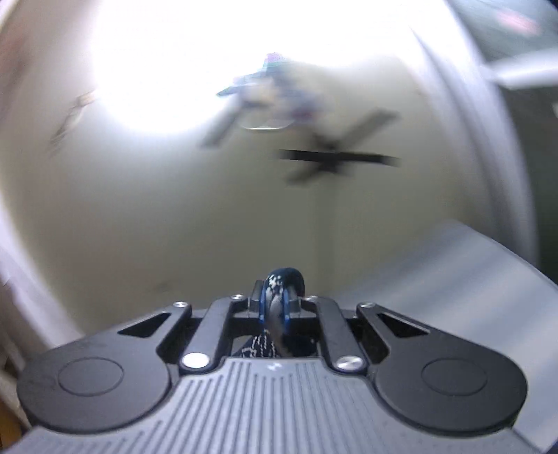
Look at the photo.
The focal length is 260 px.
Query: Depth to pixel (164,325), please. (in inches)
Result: around 2.9 inches
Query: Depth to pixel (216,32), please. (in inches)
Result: around 12.4 inches
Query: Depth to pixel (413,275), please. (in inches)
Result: around 16.3 inches
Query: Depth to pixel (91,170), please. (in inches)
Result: around 16.9 inches
